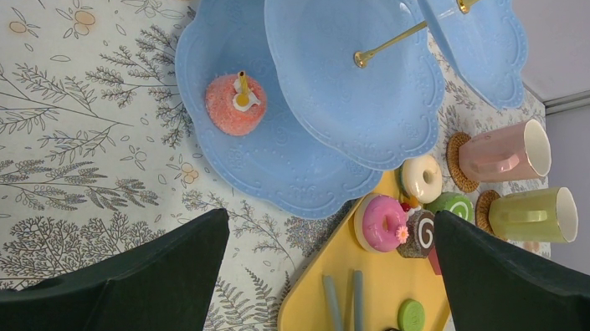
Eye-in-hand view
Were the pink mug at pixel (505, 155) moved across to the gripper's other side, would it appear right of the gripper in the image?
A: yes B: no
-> B: no
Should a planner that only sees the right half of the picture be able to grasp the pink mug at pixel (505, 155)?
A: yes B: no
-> A: yes
